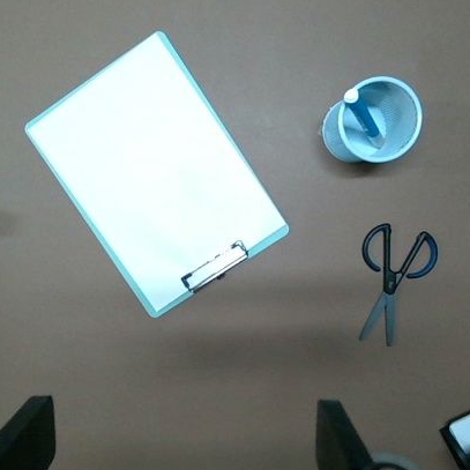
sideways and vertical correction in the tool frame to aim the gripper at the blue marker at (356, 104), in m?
You'd move 0.157 meters to the right and 0.173 meters up.

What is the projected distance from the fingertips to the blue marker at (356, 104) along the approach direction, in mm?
That'd be 322 millimeters.

